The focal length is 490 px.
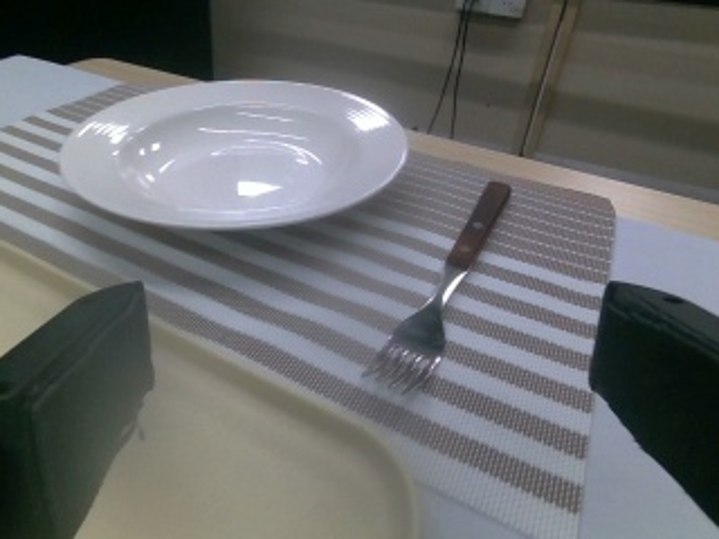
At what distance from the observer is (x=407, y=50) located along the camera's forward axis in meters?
1.392

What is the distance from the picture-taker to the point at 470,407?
0.195 metres

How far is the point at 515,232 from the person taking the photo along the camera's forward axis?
0.299 m

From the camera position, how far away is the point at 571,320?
240 mm

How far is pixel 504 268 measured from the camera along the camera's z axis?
0.269 m

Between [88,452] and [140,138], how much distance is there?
11.79 inches

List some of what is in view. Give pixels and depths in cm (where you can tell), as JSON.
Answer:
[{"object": "striped placemat", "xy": [526, 371], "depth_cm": 21.2}, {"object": "wall socket", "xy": [493, 5]}, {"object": "glossy white round plate", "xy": [234, 153], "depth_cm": 34.3}]

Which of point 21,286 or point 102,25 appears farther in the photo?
point 102,25

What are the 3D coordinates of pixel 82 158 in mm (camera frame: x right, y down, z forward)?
(-162, -65, 273)

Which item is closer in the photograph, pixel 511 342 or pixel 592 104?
pixel 511 342

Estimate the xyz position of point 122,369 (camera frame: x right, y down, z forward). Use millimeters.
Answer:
(-38, 16, 76)

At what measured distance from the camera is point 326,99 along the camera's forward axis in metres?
0.364

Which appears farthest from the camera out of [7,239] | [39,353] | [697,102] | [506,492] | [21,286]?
[697,102]

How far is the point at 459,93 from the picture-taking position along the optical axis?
55.01 inches

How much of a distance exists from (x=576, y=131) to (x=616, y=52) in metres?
0.203

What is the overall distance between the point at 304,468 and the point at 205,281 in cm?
11.5

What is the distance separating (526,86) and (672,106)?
0.338 metres

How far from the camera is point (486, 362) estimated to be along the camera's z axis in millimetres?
215
